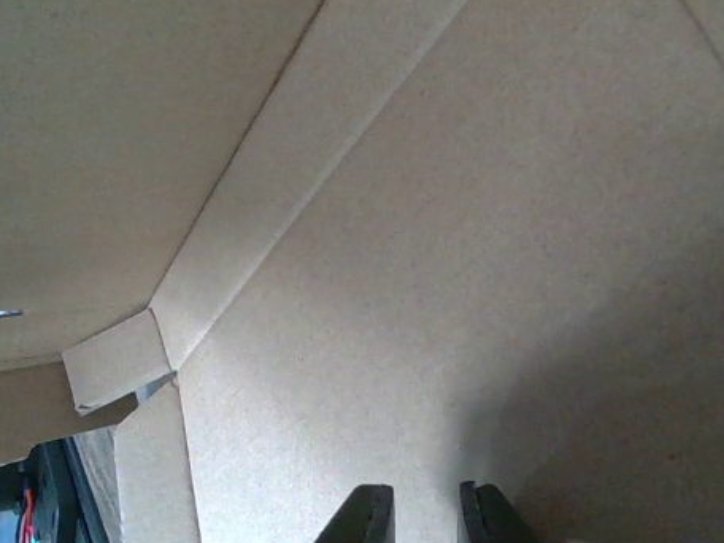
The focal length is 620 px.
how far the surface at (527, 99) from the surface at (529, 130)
0.5 centimetres
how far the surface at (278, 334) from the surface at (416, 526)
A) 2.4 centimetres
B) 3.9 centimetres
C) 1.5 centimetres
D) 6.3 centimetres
D
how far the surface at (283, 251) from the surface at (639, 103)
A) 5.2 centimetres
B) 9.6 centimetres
B
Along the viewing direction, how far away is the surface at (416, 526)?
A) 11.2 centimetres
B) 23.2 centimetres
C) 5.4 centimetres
A
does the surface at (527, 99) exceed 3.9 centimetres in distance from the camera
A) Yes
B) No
A
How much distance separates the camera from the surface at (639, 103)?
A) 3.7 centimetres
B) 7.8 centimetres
B
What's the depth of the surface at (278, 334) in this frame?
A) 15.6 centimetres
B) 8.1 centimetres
A
